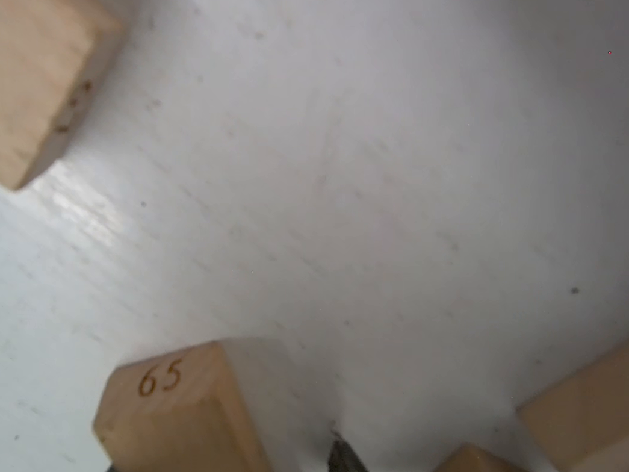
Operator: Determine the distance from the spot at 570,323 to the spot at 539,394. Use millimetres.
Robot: 18 millimetres
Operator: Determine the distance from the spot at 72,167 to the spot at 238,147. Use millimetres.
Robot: 28 millimetres
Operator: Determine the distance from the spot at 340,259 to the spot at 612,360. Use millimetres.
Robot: 62 millimetres
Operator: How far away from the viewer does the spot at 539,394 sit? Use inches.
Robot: 4.0 inches
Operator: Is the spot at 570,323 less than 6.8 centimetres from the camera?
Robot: no
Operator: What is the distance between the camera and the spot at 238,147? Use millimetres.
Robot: 65 millimetres
